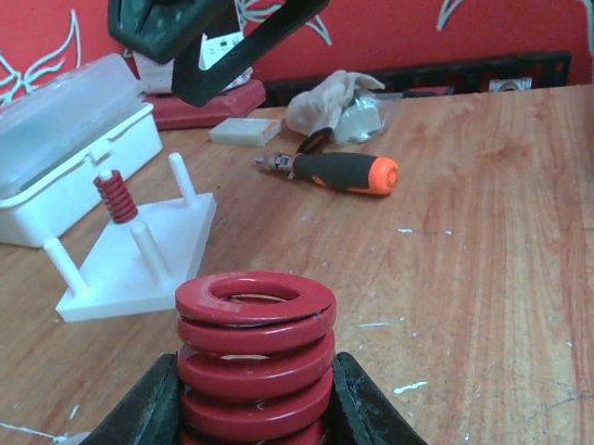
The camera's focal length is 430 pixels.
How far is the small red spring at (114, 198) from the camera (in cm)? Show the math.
Real span ≈ 2.7 cm
Endpoints: (104, 203), (128, 192)
Apparent span = √((128 - 104)² + (203 - 192)²) = 26 px
Depth = focal length × real span / apparent span = 430 × 2.7 / 26 = 44.7 cm
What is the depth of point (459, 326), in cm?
26.8
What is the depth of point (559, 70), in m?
0.540
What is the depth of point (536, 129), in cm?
43.3
